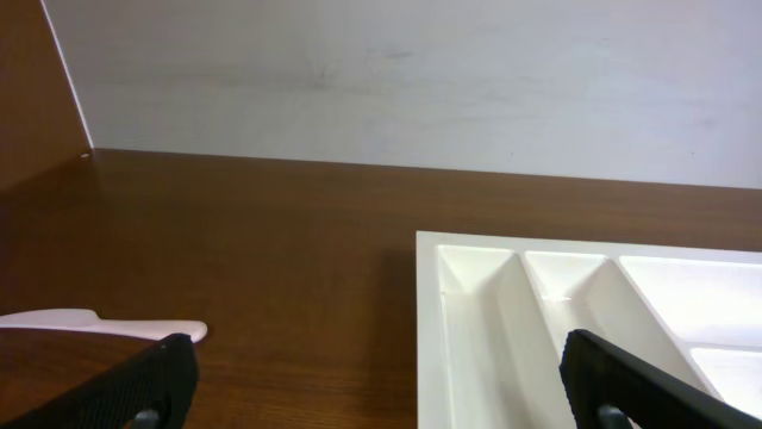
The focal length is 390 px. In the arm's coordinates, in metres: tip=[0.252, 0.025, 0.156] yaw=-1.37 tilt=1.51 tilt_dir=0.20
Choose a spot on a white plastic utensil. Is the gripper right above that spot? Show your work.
White plastic utensil: pixel (62, 319)
Going straight down, the gripper lands: below the picture
Gap right in the picture: about -0.263 m
Gap up in the picture: about 0.168 m
Picture right, in the arm's axes = (cos(yaw), sin(yaw)) = (cos(-1.37), sin(-1.37)) = (0.199, -0.980)
Picture up, in the arm's axes = (-sin(yaw), cos(yaw)) = (0.980, 0.199)
Move = gap right * picture right + gap up * picture up = -0.263 * (0.199, -0.980) + 0.168 * (0.980, 0.199) = (0.112, 0.291) m
Goal = tip + move = (0.252, 0.025) + (0.112, 0.291) = (0.364, 0.316) m
Length of the move = sqrt(0.112^2 + 0.291^2) = 0.312 m
Lined up (within 0.02 m)? 0.312 >= 0.02, so no
